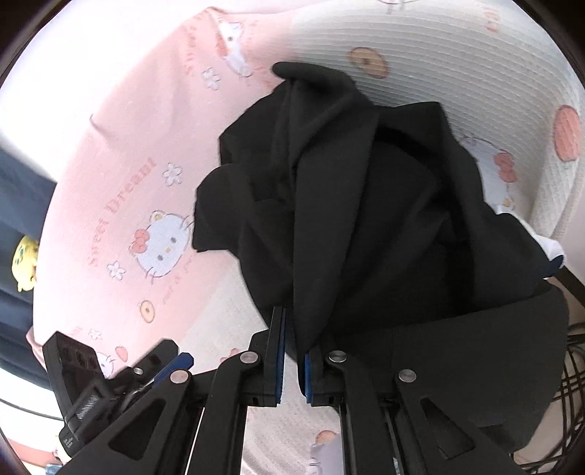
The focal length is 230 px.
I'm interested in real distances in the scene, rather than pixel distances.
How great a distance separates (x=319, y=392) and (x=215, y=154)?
0.49 meters

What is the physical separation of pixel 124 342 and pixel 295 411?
573mm

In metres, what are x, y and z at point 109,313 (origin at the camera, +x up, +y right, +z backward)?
(-0.175, -0.512, -0.463)

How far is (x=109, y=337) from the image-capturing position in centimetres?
47.9

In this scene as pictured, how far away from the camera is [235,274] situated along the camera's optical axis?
1.276 feet

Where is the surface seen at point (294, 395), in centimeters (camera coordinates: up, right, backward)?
(-19.7, 0.5, -26.4)

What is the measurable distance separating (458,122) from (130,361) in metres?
0.95

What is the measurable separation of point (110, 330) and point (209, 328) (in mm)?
404

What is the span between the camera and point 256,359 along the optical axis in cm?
7.4

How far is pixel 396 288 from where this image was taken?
15.8 centimetres

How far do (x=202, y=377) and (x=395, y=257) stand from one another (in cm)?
14.4

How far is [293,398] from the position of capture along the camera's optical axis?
0.26 m

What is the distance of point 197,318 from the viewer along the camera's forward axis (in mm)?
410

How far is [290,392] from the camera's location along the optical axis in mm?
268

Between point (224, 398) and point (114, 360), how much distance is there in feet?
2.57

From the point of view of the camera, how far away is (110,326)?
47.3cm

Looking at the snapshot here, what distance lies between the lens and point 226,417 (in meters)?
0.05

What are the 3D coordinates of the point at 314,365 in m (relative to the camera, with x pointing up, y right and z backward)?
(-0.041, 0.008, -0.075)
